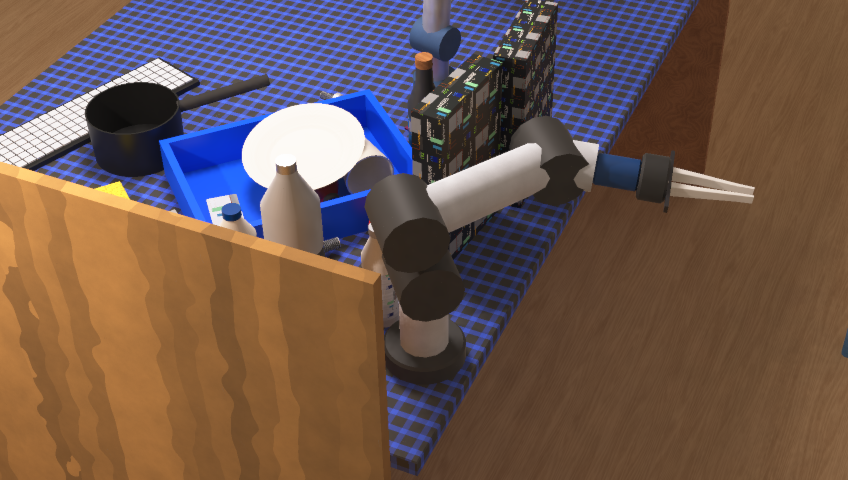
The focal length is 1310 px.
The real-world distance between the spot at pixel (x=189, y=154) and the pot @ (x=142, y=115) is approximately 0.6 ft.
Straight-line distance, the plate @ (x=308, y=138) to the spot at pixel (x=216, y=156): 0.6 ft.
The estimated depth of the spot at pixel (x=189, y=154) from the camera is 7.7 ft.
